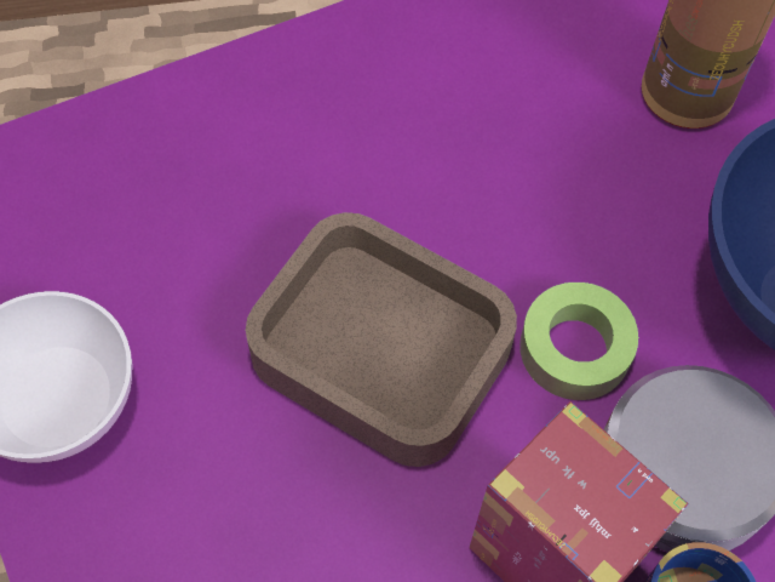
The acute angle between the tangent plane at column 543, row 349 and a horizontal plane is 0 deg.
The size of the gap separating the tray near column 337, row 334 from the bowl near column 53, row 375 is 2.2 inches.
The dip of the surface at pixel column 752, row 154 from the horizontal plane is 79 deg.
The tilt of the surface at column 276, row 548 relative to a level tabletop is 0 deg.
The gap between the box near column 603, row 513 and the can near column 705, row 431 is 0.3 inches.
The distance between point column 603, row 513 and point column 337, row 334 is 7.2 inches.
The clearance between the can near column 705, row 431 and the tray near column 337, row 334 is 2.3 inches.
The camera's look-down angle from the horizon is 63 deg.
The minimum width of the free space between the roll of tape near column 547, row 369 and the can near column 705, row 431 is 0.4 inches.
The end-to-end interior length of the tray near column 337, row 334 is 3.9 inches.
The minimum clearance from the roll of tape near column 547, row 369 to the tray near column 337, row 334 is 0.2 inches.
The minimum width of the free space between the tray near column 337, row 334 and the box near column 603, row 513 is 1.5 inches.
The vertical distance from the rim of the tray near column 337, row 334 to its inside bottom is 0.9 inches.
